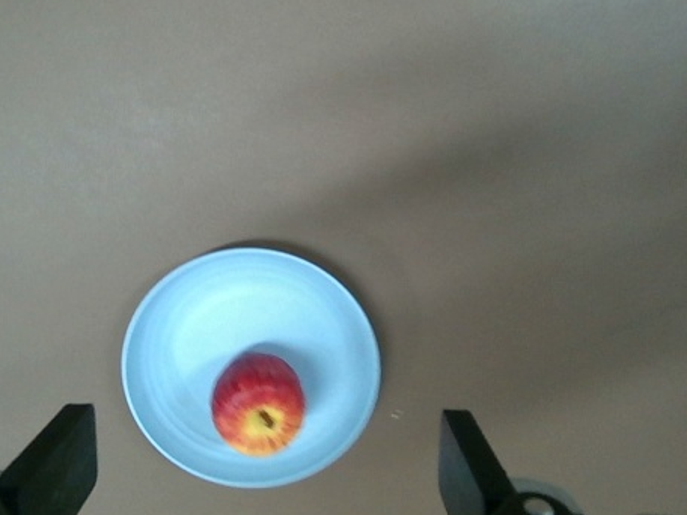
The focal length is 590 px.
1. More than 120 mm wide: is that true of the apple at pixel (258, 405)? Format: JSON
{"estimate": false}
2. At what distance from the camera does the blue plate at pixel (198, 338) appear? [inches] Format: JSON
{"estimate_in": 18.4}
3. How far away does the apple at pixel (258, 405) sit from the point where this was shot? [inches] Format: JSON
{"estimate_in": 16.4}
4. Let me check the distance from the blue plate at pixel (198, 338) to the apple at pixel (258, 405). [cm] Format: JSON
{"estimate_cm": 8.3}
